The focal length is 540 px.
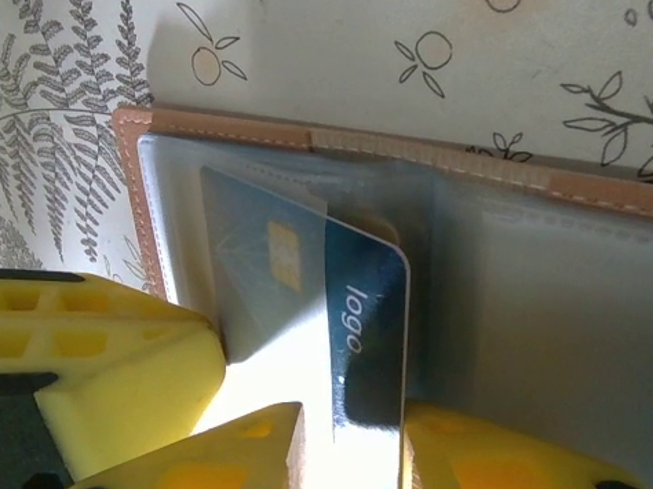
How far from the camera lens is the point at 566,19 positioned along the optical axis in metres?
0.07

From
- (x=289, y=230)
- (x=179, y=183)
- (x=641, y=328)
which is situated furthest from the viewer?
(x=179, y=183)

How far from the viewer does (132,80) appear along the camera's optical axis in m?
0.13

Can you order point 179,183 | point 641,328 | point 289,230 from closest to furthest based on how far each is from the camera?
point 641,328 → point 289,230 → point 179,183

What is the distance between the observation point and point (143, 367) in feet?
0.34

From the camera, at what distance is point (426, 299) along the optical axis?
0.295ft

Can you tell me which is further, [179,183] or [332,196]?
[179,183]

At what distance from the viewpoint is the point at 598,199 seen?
0.07 metres

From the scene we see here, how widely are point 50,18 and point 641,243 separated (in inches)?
5.80

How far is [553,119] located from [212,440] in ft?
0.21

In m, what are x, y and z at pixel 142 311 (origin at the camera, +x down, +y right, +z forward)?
(0.015, -0.040, 0.120)

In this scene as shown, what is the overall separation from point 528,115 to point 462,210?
17 millimetres

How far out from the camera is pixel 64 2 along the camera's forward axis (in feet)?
0.44

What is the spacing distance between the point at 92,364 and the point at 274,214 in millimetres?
42

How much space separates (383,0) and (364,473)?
0.08 meters

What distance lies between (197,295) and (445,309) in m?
0.06

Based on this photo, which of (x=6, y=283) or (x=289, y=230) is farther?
(x=6, y=283)

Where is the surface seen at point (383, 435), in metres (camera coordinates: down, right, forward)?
(0.031, 0.009, 0.090)

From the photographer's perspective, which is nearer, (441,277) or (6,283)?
(441,277)

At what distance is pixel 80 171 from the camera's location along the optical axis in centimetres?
16.0

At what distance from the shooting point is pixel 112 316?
0.373 ft

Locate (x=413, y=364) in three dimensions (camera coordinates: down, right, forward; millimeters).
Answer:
(21, 15, 94)

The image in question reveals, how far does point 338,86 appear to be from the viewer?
0.301 ft
